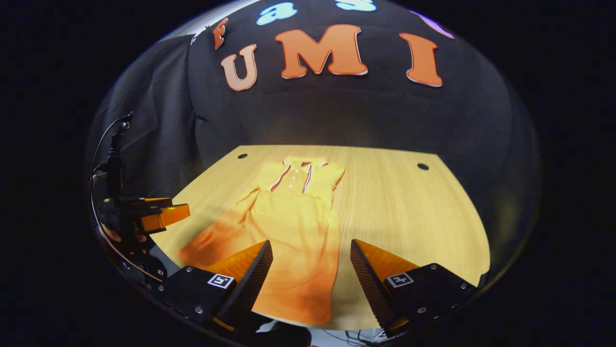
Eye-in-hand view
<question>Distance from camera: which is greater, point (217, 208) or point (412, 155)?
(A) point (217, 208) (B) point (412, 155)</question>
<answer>(B)</answer>
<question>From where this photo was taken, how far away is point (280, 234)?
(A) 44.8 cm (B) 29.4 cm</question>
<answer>(B)</answer>
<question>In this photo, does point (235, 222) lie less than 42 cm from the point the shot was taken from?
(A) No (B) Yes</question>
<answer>(B)</answer>
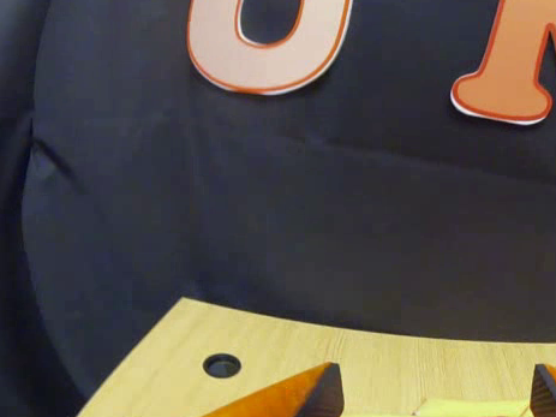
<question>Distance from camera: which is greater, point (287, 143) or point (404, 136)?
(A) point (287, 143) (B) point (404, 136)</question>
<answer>(A)</answer>
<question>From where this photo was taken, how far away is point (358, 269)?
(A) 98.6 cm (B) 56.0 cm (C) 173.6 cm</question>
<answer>(B)</answer>
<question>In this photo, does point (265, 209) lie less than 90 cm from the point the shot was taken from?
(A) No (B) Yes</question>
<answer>(B)</answer>
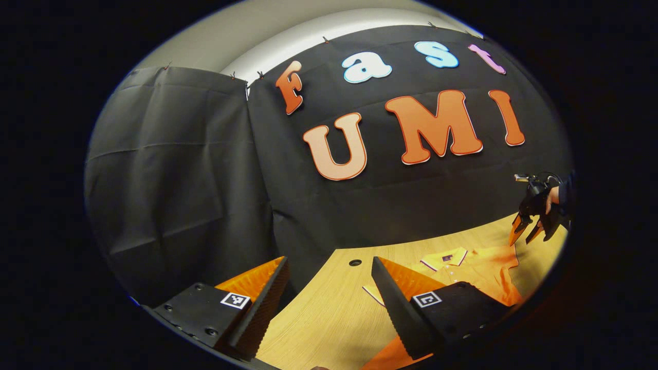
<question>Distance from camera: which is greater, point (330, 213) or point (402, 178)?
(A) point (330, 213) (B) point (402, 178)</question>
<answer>(A)</answer>
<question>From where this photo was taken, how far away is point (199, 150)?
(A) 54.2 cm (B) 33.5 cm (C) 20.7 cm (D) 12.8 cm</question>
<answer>(A)</answer>
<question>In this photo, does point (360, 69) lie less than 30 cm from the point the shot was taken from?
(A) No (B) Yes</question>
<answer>(A)</answer>
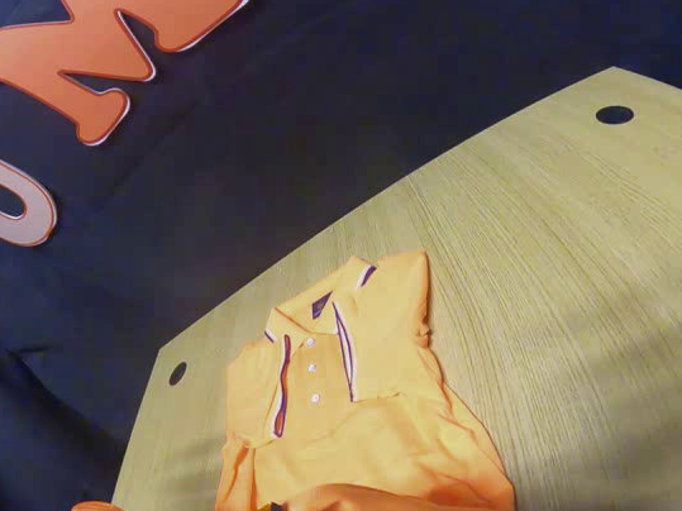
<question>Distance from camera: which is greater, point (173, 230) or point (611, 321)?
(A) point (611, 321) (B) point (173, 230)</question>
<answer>(B)</answer>
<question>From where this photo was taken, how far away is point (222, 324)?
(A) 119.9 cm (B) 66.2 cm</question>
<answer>(B)</answer>
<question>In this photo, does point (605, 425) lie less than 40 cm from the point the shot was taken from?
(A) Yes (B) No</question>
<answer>(A)</answer>
